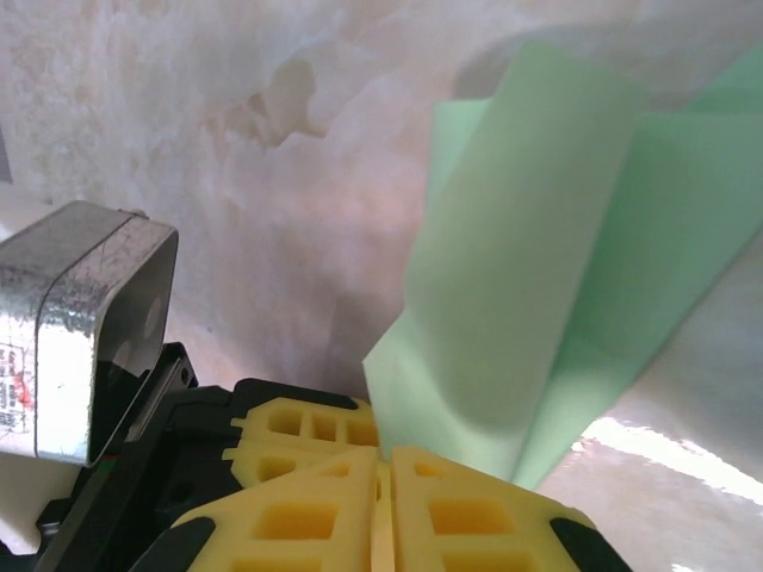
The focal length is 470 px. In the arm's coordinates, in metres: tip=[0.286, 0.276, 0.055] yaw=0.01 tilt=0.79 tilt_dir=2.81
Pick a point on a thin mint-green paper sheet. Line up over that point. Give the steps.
Thin mint-green paper sheet: at (457, 372)
Where the gripper would land: (485, 406)
Error right in the picture: about -0.008 m
Error up in the picture: about 0.008 m
Picture right, in the arm's axes = (cos(yaw), sin(yaw)) = (cos(0.01), sin(0.01)) = (1.000, 0.010)
Picture up, in the arm's axes = (-sin(yaw), cos(yaw)) = (-0.010, 1.000)
Move = error right * picture right + error up * picture up = -0.008 * (1.000, 0.010) + 0.008 * (-0.010, 1.000) = (-0.008, 0.008) m
Target = tip + move = (0.286, 0.276) + (-0.008, 0.008) = (0.278, 0.284) m
Distance to move = sqrt((-0.008)^2 + 0.008^2) = 0.011 m
Lined up to begin with (within 0.02 m)? 0.011 < 0.02, so yes
